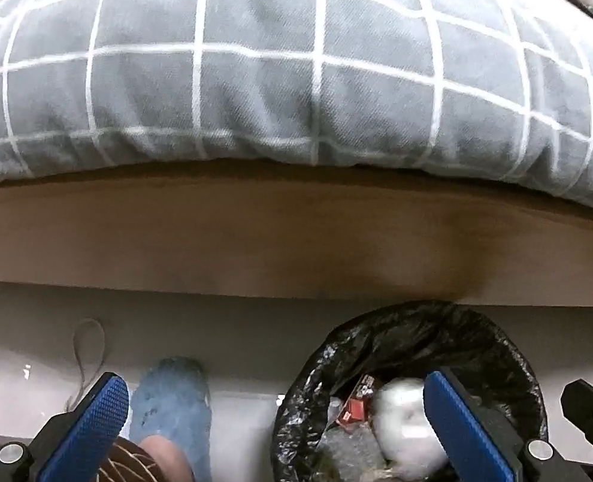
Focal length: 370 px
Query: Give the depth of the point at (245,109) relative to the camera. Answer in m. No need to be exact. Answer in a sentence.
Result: The range from the camera to the point at (245,109) is 0.14 meters.
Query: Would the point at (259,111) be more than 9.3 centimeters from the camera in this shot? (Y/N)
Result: Y
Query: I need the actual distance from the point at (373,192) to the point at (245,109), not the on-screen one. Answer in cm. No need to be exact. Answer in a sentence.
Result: distance from the point at (373,192) to the point at (245,109) is roughly 9 centimeters
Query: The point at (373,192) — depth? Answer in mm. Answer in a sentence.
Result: In this image, the depth of the point at (373,192) is roughly 201 millimeters.
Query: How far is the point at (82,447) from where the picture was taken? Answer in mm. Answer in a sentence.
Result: The depth of the point at (82,447) is 71 millimeters.
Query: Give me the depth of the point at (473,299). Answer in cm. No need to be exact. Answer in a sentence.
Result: The camera sees the point at (473,299) at a depth of 34 centimeters.
